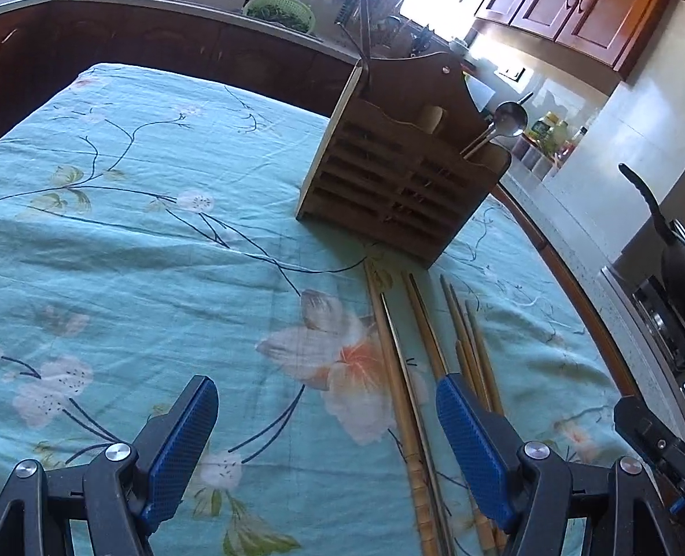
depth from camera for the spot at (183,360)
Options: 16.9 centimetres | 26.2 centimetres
16.9 centimetres

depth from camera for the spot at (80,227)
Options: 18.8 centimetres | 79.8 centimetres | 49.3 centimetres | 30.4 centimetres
18.8 centimetres

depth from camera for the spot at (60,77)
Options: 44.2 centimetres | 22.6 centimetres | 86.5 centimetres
86.5 centimetres

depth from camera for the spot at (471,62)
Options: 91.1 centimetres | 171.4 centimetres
171.4 centimetres

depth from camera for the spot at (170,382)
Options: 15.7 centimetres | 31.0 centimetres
15.7 centimetres

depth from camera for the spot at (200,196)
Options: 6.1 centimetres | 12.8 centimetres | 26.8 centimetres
26.8 centimetres

